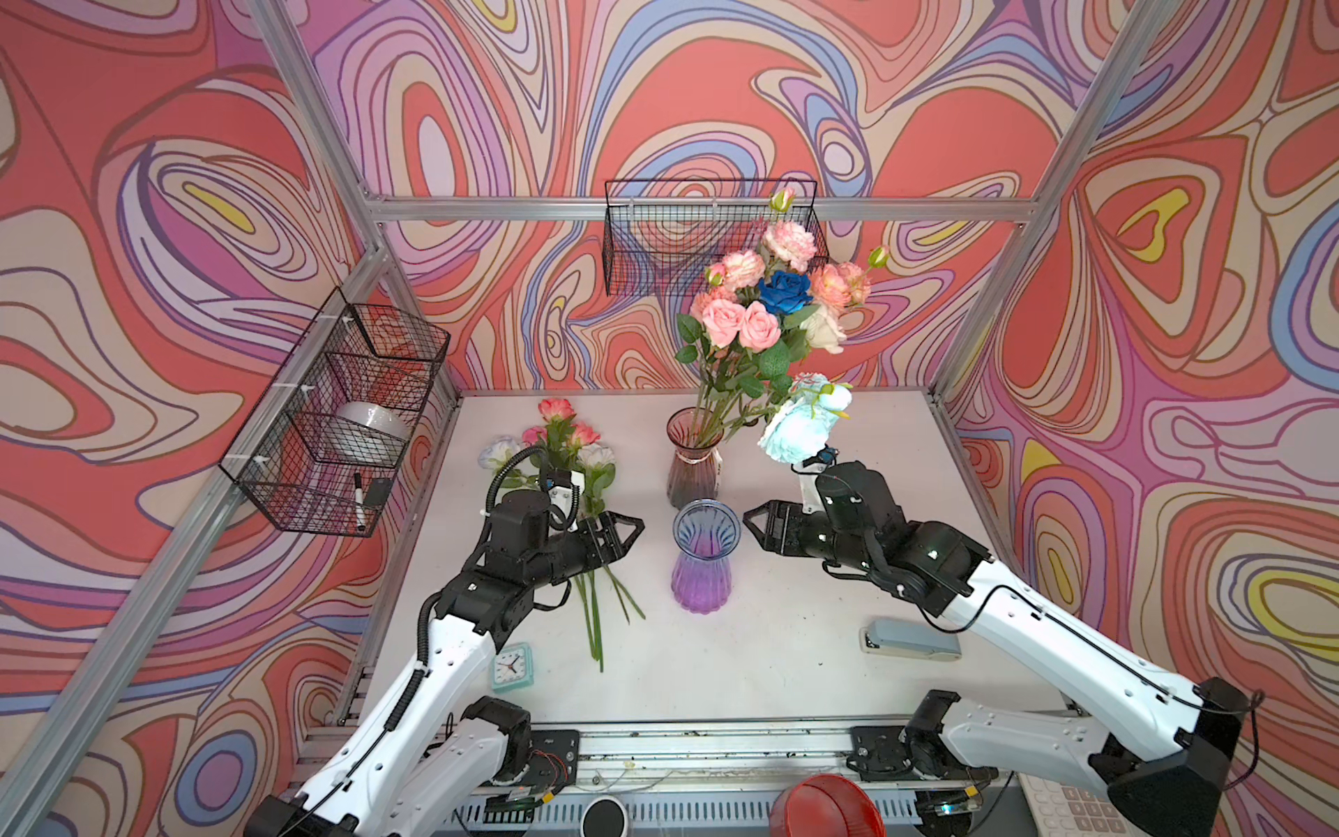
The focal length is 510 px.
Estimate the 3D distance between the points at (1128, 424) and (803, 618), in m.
0.572
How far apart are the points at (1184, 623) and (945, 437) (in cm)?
56.2
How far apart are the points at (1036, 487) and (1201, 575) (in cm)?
31.6
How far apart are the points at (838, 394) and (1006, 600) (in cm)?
24.2
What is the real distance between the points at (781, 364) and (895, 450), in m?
0.637
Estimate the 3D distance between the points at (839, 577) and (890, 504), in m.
0.122
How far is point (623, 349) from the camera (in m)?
1.194
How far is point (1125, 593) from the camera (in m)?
0.759
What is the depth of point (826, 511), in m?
0.569
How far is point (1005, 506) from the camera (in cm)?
104.3
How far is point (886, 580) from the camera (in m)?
0.517
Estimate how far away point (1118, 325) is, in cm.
77.7
